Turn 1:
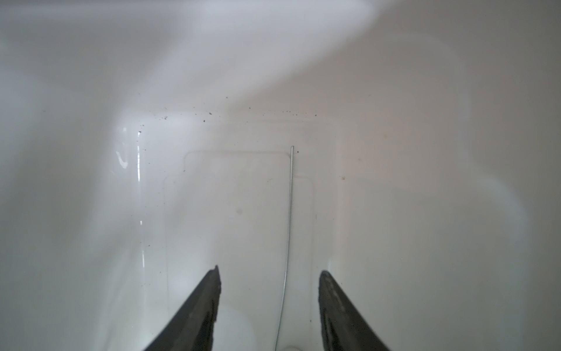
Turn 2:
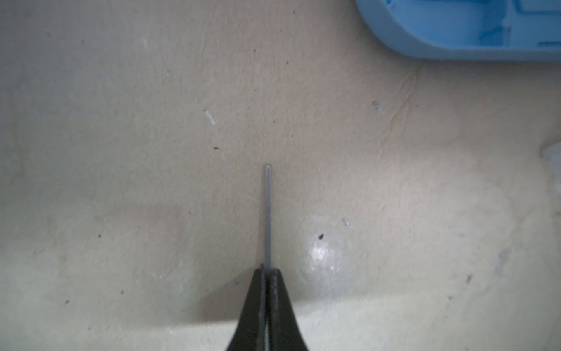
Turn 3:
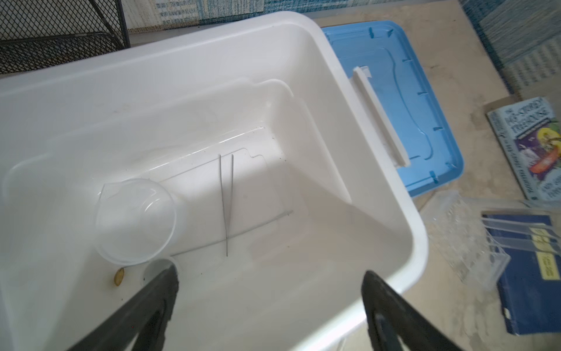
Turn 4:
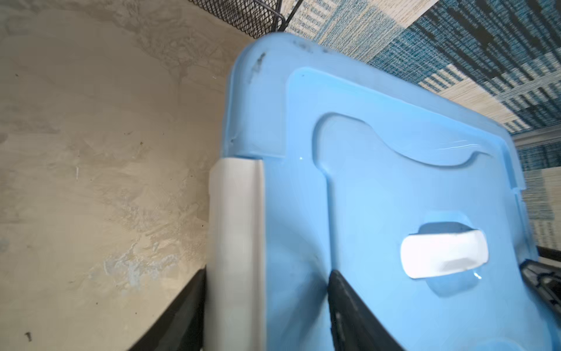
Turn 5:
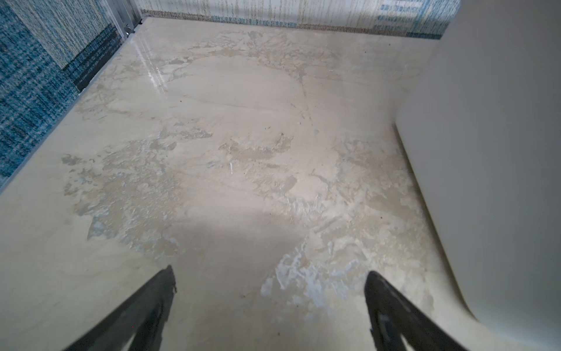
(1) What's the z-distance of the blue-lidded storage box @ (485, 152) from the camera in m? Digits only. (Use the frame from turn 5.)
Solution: 0.118
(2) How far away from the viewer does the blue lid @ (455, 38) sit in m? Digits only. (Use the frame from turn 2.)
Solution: 0.084
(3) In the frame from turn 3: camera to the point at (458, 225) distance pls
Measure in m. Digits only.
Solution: 0.360
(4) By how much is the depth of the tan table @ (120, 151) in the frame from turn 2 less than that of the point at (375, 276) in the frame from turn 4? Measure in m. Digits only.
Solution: 0.025
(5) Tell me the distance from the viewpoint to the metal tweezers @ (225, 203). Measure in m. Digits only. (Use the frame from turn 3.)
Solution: 0.298
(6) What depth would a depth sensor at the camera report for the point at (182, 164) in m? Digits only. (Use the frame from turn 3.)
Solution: 0.300
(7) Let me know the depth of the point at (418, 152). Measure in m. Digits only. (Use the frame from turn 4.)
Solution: 0.152
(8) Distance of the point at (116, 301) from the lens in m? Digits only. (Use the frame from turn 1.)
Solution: 0.191
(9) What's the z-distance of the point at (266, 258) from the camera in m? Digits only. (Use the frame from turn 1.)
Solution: 0.183
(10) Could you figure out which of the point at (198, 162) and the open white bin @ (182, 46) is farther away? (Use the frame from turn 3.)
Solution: point at (198, 162)
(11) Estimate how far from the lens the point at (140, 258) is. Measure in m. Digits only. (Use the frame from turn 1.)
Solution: 0.187
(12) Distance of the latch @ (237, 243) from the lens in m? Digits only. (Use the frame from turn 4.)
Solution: 0.078
